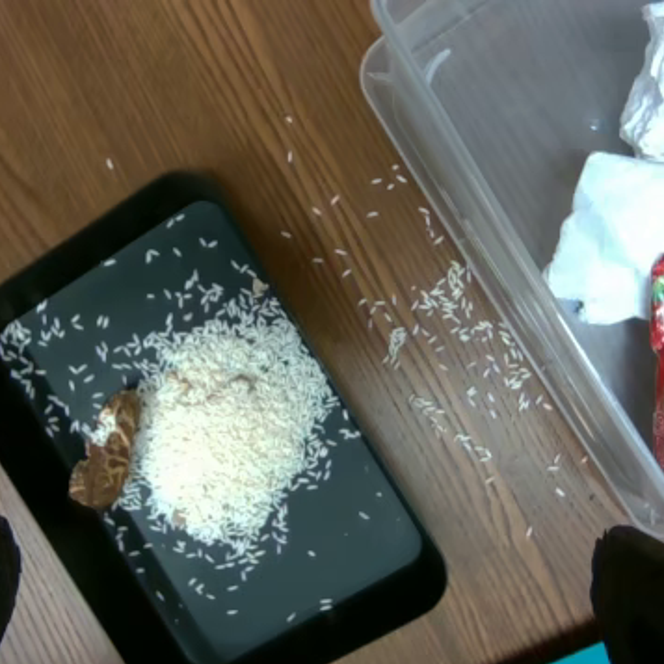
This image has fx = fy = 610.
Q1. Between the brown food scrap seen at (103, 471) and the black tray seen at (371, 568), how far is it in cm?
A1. 16.7cm.

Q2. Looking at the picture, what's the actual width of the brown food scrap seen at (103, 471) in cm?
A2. 2.6cm.

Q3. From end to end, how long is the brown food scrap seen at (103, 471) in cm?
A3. 7.0cm.

